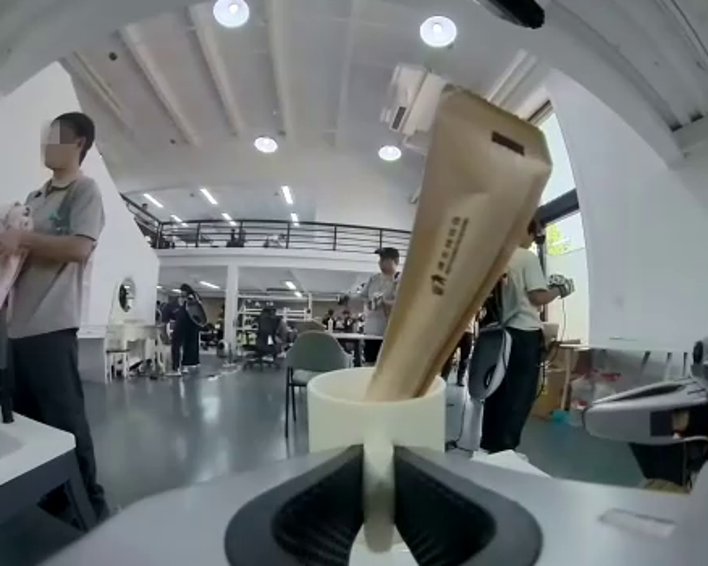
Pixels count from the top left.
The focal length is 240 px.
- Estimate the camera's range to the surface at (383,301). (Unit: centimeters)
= 252.6
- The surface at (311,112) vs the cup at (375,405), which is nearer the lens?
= cup at (375,405)
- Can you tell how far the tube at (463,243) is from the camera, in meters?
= 0.091
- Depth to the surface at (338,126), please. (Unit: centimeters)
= 621.3
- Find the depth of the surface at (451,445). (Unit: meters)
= 1.405
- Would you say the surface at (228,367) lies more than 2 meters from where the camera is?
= Yes.
